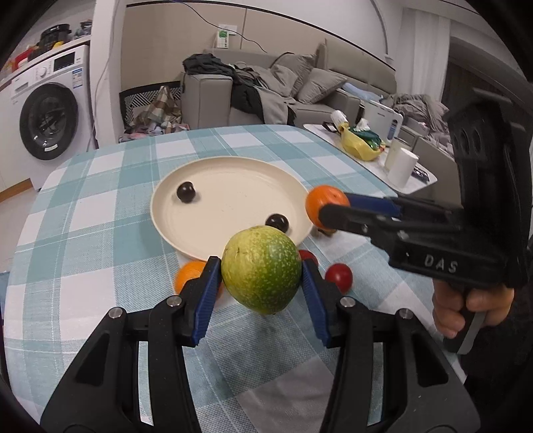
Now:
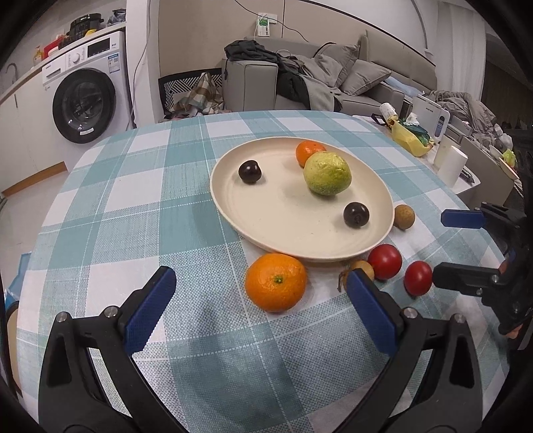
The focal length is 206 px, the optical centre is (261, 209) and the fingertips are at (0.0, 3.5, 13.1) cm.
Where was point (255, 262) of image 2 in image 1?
[181, 269]
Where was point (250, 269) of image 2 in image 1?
[178, 274]
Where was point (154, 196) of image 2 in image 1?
[109, 216]
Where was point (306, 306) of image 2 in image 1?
[227, 304]
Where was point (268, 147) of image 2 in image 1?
[206, 166]
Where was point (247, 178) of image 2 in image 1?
[184, 197]
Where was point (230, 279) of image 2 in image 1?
[167, 284]
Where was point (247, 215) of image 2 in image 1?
[182, 230]
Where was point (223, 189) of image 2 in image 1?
[162, 208]
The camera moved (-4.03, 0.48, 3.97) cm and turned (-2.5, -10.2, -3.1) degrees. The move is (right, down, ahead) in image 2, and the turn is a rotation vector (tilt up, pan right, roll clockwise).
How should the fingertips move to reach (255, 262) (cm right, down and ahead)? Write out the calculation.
In image 1: (181, 269)
Lens distortion: too large to triangulate
Estimated depth ≈ 14.9 cm
Right of the camera ≈ -0.4 cm
Down from the camera ≈ 4.0 cm
From the fingertips = (right, down, depth) - fingertips = (-0.4, 4.0, 14.9) - (0.0, 3.5, 13.1) = (-0.4, 0.5, 1.8) cm
Would the fingertips close on that exact spot? no
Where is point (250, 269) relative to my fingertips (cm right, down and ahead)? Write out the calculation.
In image 1: (178, 274)
Lens distortion: too large to triangulate
Estimated depth ≈ 14.6 cm
Right of the camera = (x - centre x) · depth / focal length = (250 - 261) · 14.6 / 206 = -0.8 cm
Down from the camera = (y - centre y) · depth / focal length = (269 - 209) · 14.6 / 206 = 4.3 cm
From the fingertips = (right, down, depth) - fingertips = (-0.8, 4.3, 14.6) - (0.0, 3.5, 13.1) = (-0.8, 0.8, 1.5) cm
Would the fingertips close on that exact spot? maybe
